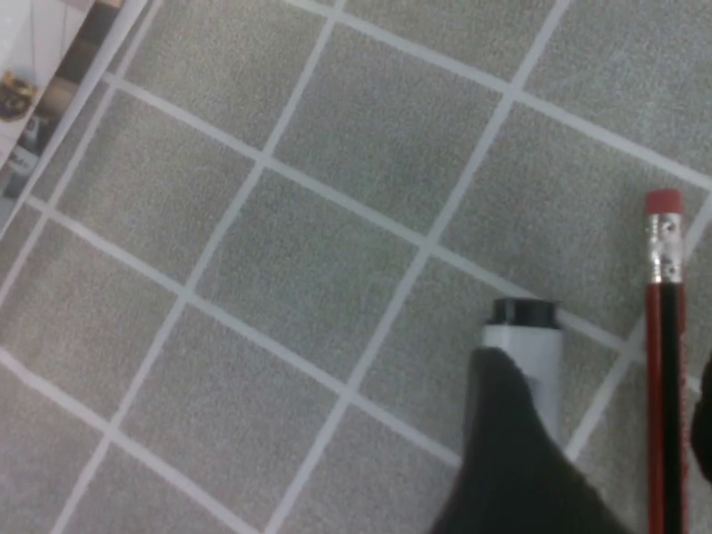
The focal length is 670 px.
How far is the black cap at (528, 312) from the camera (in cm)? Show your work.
Real span: about 1.3 cm
Opposite edges: (492, 310), (555, 314)
Apparent span = sqrt((555 - 492)^2 + (314 - 310)^2) = 63 px
Depth = focal length * real span / apparent span = 670 * 1.3 / 63 = 13.8 cm
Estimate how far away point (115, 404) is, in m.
0.17
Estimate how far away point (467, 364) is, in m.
0.15
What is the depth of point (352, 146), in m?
0.17
